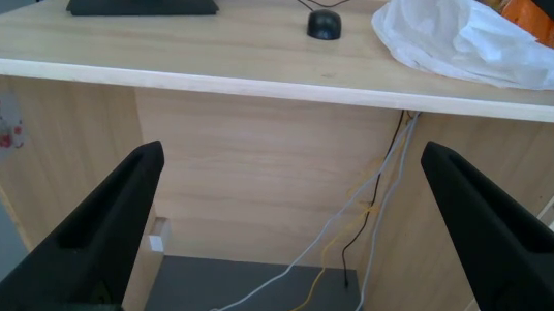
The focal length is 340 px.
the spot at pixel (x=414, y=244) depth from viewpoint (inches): 32.5
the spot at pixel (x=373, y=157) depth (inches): 37.3
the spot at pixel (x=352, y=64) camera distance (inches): 16.4
